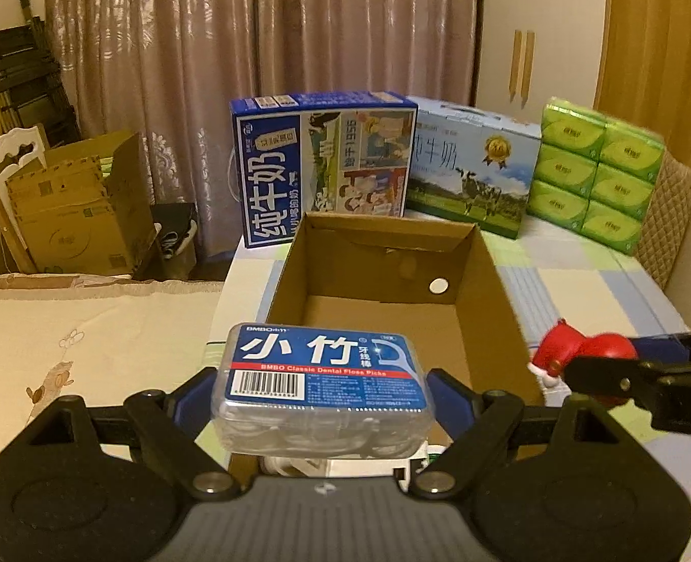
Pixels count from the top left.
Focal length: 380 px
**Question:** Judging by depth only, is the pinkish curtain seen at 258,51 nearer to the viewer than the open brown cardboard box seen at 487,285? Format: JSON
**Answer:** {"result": false}

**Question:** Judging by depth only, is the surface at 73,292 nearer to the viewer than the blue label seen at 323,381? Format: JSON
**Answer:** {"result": false}

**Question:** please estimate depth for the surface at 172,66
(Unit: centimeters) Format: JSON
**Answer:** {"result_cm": 127.6}

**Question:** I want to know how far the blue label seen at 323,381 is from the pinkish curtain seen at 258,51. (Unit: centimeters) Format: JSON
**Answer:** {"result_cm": 148.7}

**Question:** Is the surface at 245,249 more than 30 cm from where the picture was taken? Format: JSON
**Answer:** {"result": true}

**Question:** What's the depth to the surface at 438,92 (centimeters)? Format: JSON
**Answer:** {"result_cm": 143.8}

